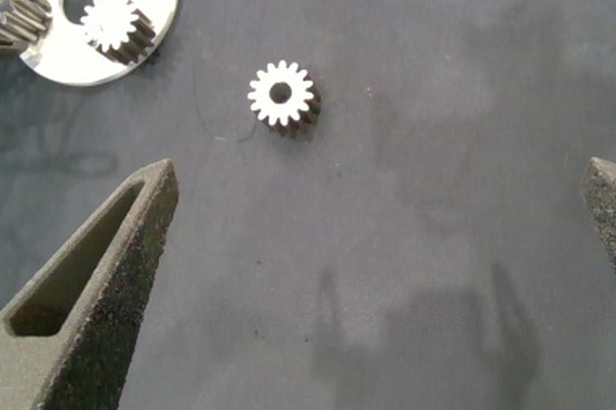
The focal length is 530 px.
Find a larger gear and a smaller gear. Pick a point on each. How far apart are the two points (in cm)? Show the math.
Larger gear: at (5, 10), depth ≈ 35.6 cm
Smaller gear: at (286, 101), depth ≈ 33.7 cm
Gap in the image plane ≈ 20.4 cm
Depth gap = 35.6 − 33.7 = 1.9 cm
Total distance = √(gap in the image plane² + depth gap²) = √(20.4² + 1.9²) = 20.5 cm
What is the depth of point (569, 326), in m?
0.302
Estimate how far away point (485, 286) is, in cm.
31.3
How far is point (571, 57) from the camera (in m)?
0.322
